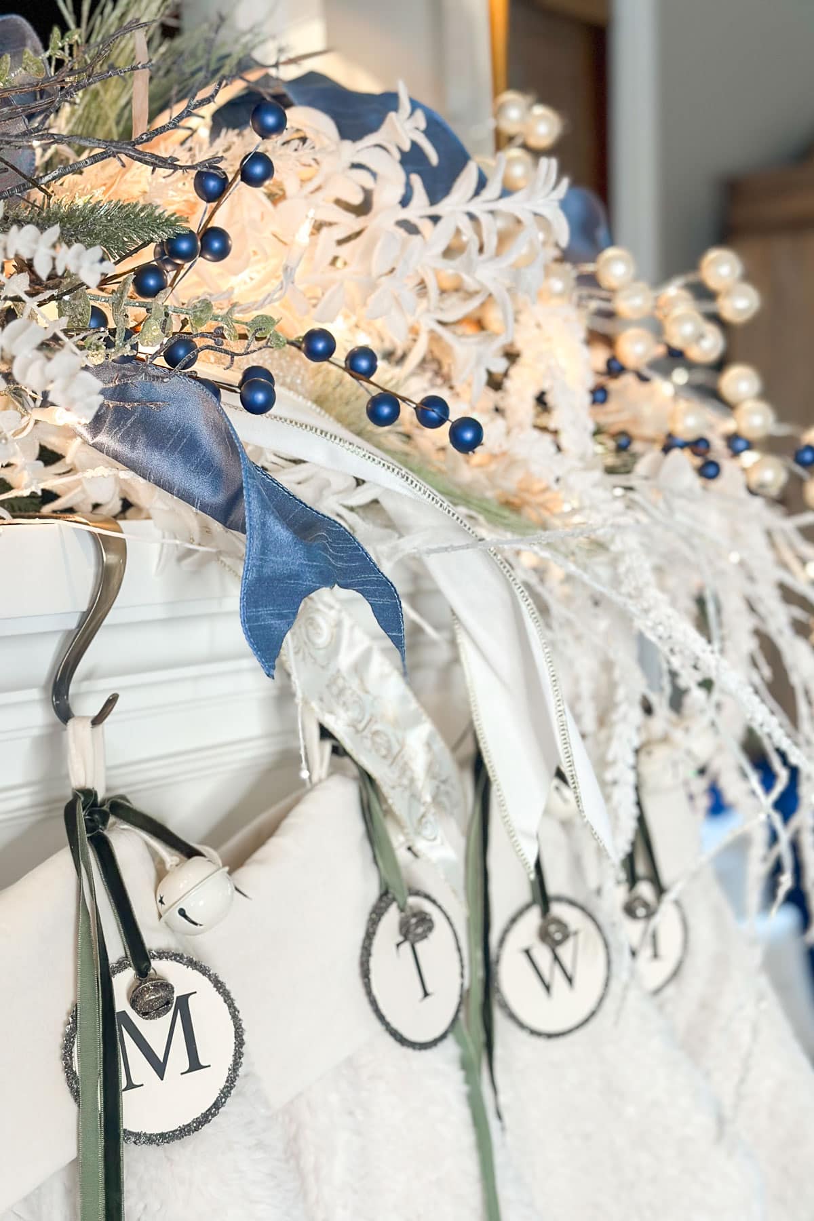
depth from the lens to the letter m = 61.4 cm.
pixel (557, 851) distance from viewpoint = 82.7 cm.
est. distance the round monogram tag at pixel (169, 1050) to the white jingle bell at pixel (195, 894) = 6.6 cm.
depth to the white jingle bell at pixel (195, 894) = 60.9 cm.
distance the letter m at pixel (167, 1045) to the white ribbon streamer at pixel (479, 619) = 22.8 cm.
